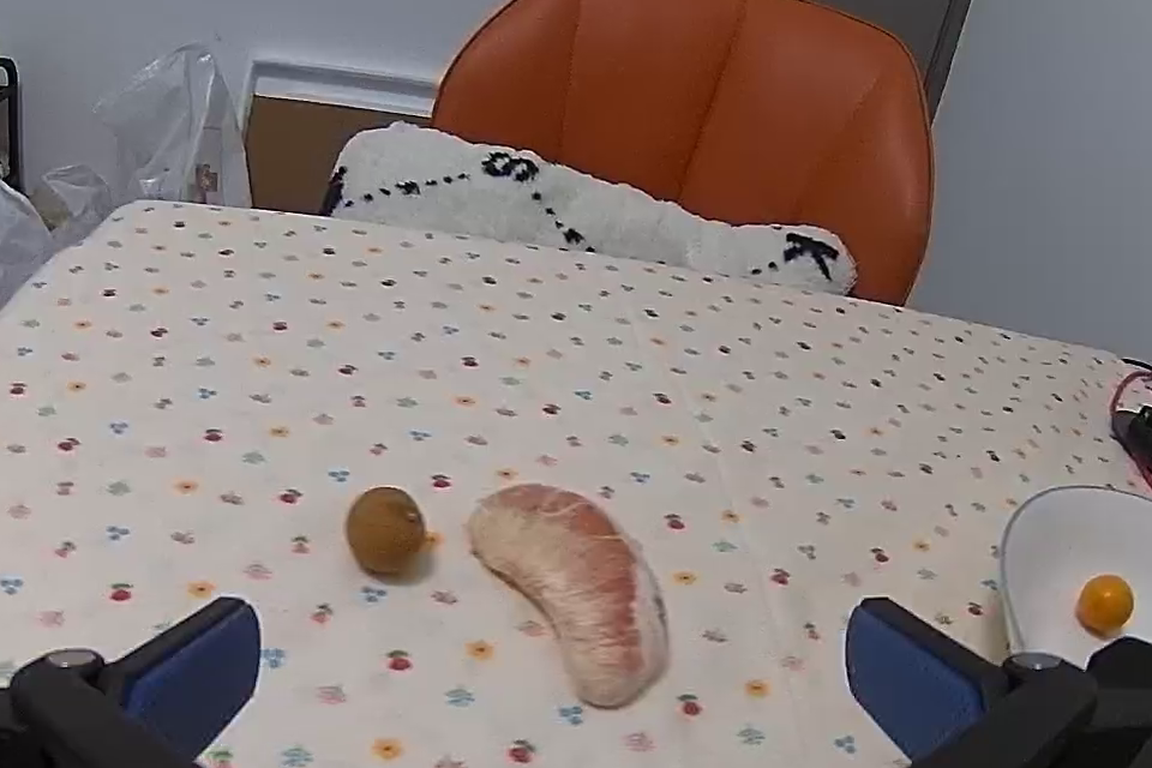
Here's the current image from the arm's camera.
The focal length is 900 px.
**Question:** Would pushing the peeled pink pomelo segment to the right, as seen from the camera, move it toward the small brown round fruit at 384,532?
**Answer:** no

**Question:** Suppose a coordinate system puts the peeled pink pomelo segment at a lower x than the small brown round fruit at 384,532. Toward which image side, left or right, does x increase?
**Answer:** left

